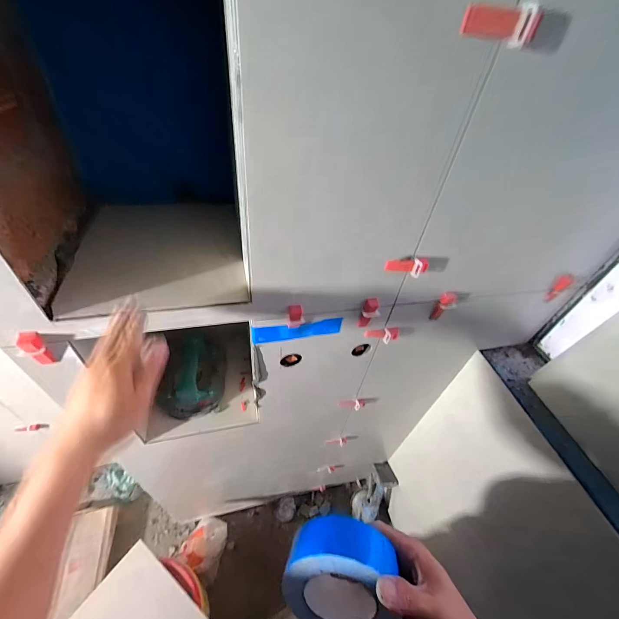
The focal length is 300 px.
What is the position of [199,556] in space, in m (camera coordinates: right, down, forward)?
(-0.429, 0.960, 1.164)

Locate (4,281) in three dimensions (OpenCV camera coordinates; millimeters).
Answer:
(-354, -32, 348)

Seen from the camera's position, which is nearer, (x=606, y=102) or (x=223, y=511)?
(x=606, y=102)

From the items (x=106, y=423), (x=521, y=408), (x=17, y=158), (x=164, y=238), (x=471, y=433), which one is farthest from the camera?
(x=471, y=433)

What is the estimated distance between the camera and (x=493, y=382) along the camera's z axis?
0.717 m

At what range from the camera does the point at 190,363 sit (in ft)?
2.540

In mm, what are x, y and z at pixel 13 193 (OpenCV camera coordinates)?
(-375, -147, 380)

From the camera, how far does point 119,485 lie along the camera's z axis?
1.319 m

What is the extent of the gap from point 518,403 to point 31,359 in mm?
893

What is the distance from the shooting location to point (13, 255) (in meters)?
0.365

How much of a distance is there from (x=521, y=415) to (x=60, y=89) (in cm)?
104.7

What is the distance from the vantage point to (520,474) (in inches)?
27.46

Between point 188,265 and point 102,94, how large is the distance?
0.319 m

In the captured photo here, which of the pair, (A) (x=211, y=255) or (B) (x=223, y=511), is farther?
(B) (x=223, y=511)

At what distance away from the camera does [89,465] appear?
0.289 metres

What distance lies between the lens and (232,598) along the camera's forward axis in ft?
3.704

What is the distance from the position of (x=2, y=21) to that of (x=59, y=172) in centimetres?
17.8

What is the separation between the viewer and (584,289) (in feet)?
2.075

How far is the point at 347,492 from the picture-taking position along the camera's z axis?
1410 mm

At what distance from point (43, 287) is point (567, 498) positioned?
0.991 m

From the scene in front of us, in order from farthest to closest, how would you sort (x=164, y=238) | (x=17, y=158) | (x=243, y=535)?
1. (x=243, y=535)
2. (x=164, y=238)
3. (x=17, y=158)

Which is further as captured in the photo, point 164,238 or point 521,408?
point 521,408

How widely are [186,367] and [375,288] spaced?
530 millimetres
